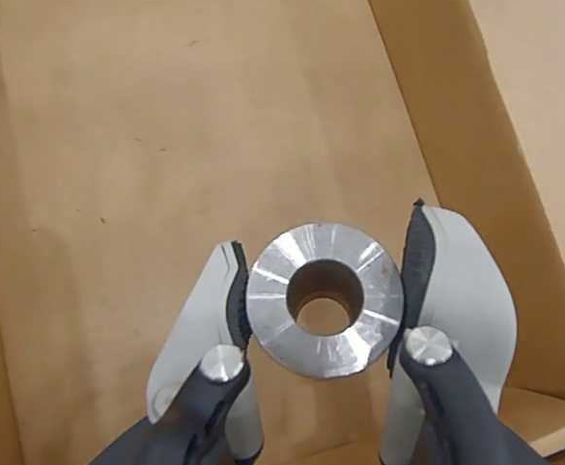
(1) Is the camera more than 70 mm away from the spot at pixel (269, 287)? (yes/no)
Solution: yes
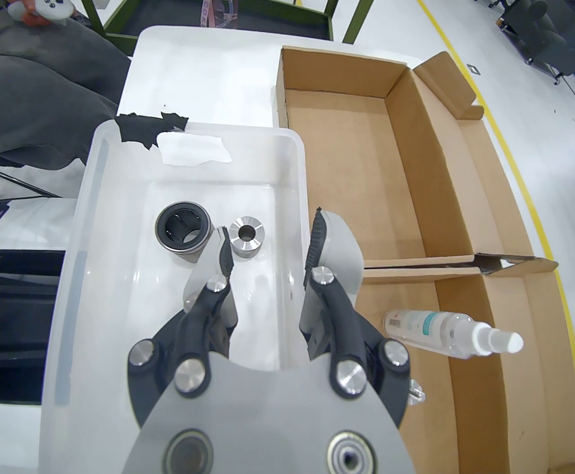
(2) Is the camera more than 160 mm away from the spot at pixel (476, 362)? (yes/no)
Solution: yes
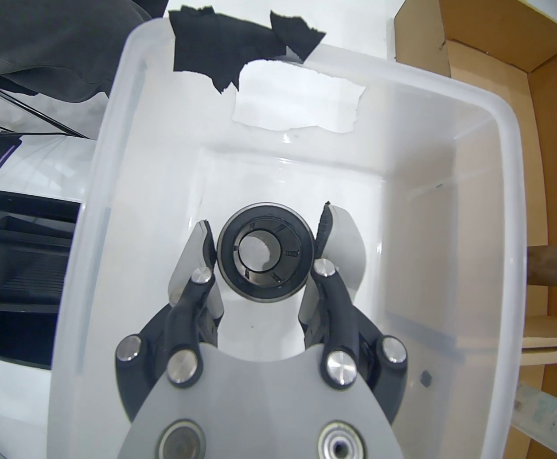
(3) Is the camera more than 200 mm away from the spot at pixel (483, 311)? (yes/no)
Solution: no
